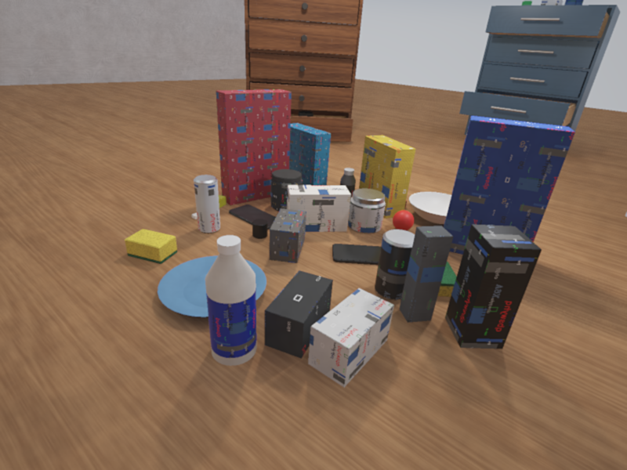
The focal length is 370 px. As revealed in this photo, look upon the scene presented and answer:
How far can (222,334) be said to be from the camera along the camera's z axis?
51.2 cm

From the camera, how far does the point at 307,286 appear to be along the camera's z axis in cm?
60.7

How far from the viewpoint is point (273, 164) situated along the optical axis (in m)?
1.09

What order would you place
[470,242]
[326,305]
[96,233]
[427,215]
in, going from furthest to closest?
[427,215]
[96,233]
[326,305]
[470,242]

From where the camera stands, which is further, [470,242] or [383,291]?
[383,291]

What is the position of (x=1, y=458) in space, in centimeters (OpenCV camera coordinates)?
(-34.3, 24.5, 40.4)

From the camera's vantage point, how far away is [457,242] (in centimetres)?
87.2

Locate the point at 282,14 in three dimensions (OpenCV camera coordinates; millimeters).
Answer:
(-138, -983, 1643)

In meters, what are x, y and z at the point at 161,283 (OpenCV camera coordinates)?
(-0.279, 0.088, 0.676)

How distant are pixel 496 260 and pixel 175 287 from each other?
21.38 inches

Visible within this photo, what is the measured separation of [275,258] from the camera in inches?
31.54

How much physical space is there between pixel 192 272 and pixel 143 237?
0.15 meters

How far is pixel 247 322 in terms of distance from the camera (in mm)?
516

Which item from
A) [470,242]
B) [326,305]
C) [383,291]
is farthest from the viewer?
[383,291]

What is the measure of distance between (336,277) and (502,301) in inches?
12.34

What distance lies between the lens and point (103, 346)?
556mm

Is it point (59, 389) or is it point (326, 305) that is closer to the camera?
point (59, 389)

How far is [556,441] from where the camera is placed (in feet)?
1.52

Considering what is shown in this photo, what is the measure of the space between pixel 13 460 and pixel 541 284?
90.7cm

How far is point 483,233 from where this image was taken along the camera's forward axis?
1.810ft

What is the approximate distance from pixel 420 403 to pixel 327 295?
21.2 cm

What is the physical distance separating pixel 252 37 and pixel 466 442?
67.06 inches

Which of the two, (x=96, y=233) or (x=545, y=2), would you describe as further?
(x=545, y=2)
